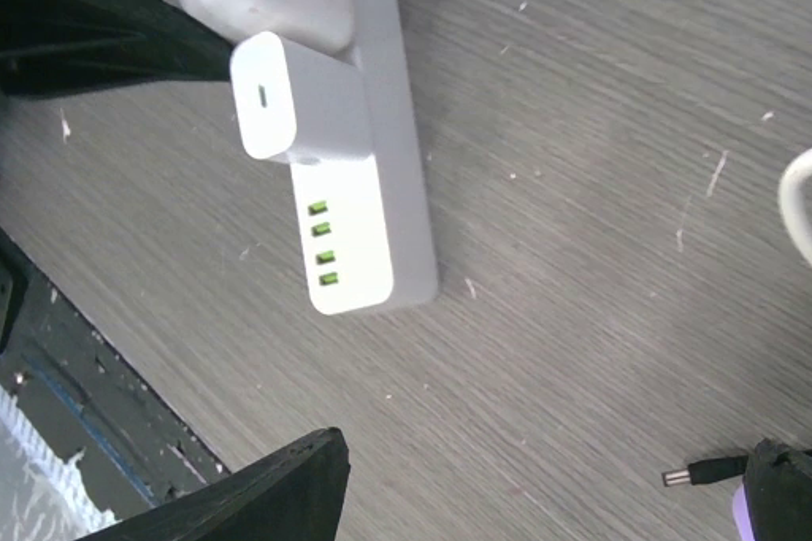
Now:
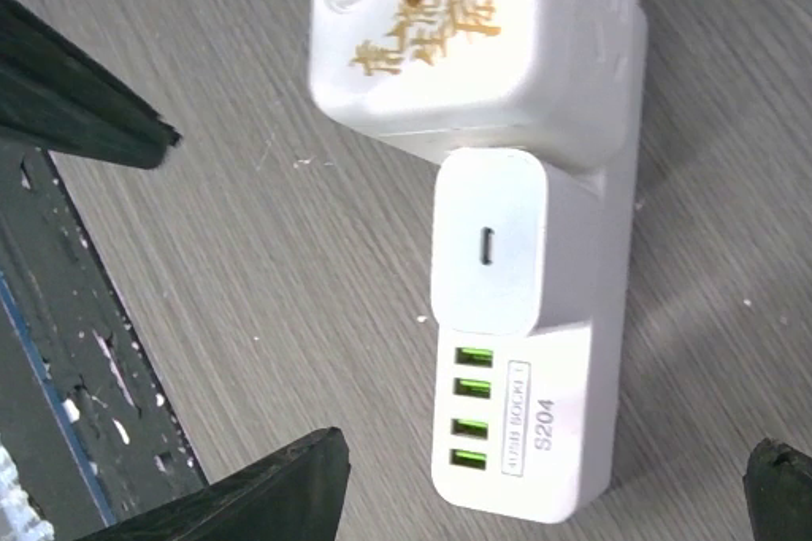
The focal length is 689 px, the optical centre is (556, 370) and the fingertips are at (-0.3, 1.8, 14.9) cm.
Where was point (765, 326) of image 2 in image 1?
[529, 183]
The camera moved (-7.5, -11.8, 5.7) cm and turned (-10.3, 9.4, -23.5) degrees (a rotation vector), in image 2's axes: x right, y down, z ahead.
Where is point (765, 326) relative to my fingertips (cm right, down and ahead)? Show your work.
In image 1: (529, 183)
Lens distortion: small
Without the rotation = (529, 183) rotated by (10.3, -9.4, 23.5) degrees = (522, 23)
Shift in y = 23 - 326 = -303 px
Pixels from centre = 23 - 370 = -347 px
Depth = (focal length * move down - pixels from centre * move ahead) / shift = (689 * (-11.8) - (-347) * 5.7) / (-303) = (-8130.2 - (-1977.9)) / (-303) = -6152.3 / (-303) = 20.3 cm
Right of the camera = (x - centre x) * depth / focal length = (765 - 556) * 20.3 / 689 = 6.2 cm
Down from the camera = (y - centre y) * depth / focal length = (326 - 370) * 20.3 / 689 = -1.3 cm
From the fingertips = (right, down, depth) - fingertips = (6.2, -1.3, 20.3) - (-0.3, 1.8, 14.9) = (6.5, -3.1, 5.4) cm
Is that point where the fingertips would close? no
